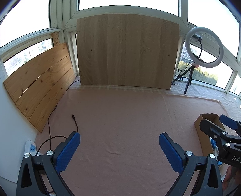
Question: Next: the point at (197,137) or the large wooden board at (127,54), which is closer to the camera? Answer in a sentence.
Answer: That would be the point at (197,137).

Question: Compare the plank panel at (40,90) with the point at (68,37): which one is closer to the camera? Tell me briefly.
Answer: Looks like the plank panel at (40,90).

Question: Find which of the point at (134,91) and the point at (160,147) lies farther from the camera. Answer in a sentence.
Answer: The point at (134,91) is the more distant one.

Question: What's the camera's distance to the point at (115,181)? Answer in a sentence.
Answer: The point at (115,181) sits about 20 cm away.

